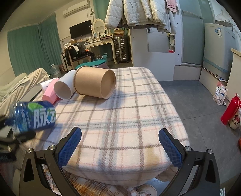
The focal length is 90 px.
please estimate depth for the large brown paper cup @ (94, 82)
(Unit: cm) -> Its depth is about 19.8 cm.
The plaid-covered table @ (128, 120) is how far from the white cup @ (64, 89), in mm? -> roughly 214 mm
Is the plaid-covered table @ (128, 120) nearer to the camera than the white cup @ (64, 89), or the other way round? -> The plaid-covered table is closer.
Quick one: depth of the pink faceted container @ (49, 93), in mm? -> Roughly 237 mm from the viewpoint.
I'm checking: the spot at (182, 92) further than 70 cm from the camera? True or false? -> true
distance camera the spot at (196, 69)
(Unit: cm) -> The depth is 109.6 cm.
